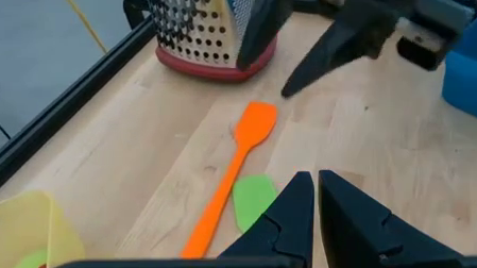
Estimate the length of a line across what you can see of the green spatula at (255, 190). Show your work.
Physical span ≈ 4.6 cm
Edge pixels: (235, 213), (268, 177)
Span in the image = √((268 - 235)² + (213 - 177)²) = 49 px
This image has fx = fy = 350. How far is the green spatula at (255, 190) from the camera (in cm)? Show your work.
Distance from the camera = focal length × physical span / span in the image = 350 × 4.6 / 49 = 32.9 cm
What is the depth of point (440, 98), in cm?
39.3
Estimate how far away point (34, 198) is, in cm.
26.0
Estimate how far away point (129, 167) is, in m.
0.357
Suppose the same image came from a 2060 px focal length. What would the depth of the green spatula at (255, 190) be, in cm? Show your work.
Distance from the camera = focal length × physical span / span in the image = 2060 × 4.6 / 49 = 193.4 cm
